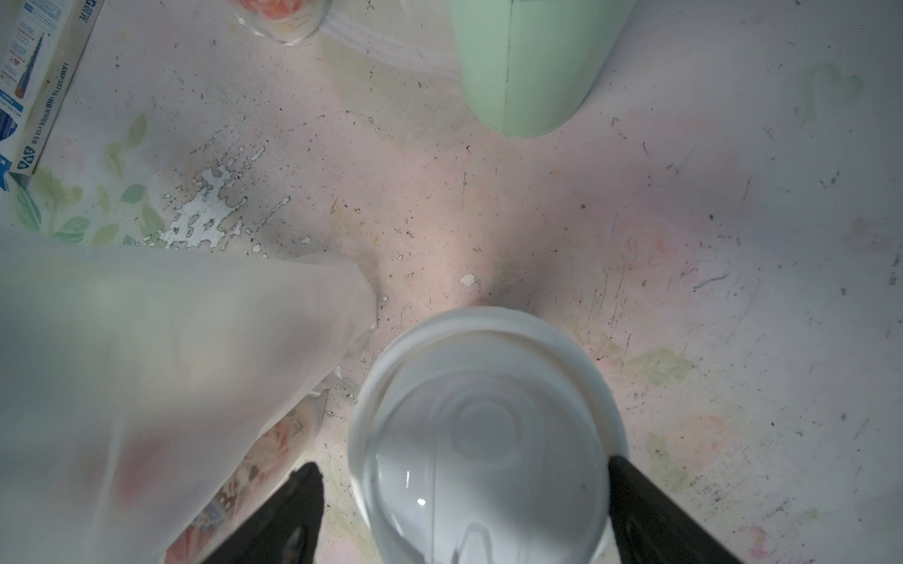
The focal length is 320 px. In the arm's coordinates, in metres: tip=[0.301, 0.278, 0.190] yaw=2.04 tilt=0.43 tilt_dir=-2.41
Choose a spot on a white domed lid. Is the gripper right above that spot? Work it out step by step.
White domed lid: pixel (484, 439)
Where the gripper would land: (457, 473)
Error right in the image ≈ 0.008 m
Error up in the image ≈ 0.014 m
Image right, in the arm's axes = (cos(yaw), sin(yaw)) = (cos(2.04), sin(2.04)) = (-0.452, 0.892)
Image up, in the arm's axes = (-sin(yaw), cos(yaw)) = (-0.892, -0.452)
Move = error right × image right + error up × image up = 0.008 × (-0.452, 0.892) + 0.014 × (-0.892, -0.452) = (-0.016, 0.001) m
Target = tip + move = (0.301, 0.278) + (-0.016, 0.001) = (0.285, 0.279) m
Distance to move = √((-0.016)² + 0.001²) = 0.016 m
Lined up (within 0.02 m)? 0.016 < 0.02, so yes
